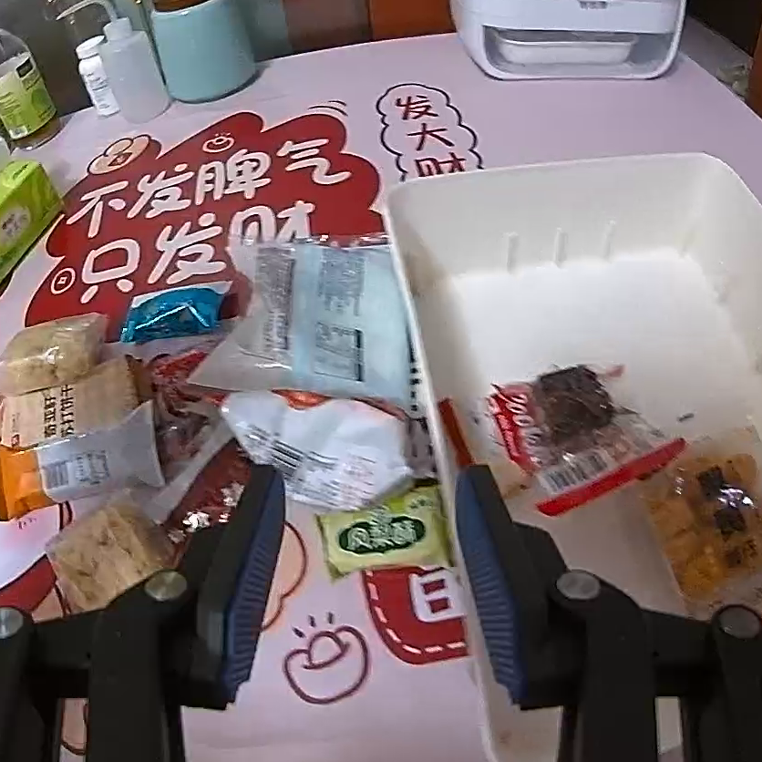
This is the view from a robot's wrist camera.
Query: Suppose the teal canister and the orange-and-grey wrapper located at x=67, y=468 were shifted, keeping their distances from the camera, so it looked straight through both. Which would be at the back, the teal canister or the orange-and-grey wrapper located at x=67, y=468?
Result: the teal canister
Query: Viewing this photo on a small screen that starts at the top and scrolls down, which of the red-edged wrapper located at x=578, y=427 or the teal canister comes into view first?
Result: the teal canister
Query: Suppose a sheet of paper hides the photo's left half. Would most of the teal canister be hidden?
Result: yes
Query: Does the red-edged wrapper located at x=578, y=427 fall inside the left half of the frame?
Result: no
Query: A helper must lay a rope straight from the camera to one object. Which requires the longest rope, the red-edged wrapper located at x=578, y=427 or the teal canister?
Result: the teal canister
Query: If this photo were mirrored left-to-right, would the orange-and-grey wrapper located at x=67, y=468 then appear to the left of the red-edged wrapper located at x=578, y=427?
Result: no
